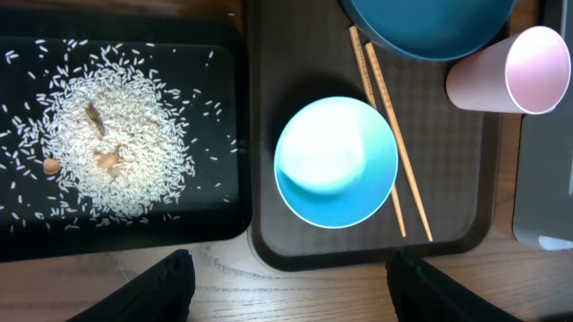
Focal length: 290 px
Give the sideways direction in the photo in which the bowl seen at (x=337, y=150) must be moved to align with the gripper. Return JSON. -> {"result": "left"}
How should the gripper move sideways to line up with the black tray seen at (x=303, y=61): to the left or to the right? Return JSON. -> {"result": "right"}
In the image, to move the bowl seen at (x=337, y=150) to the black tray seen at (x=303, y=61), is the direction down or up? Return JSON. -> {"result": "up"}
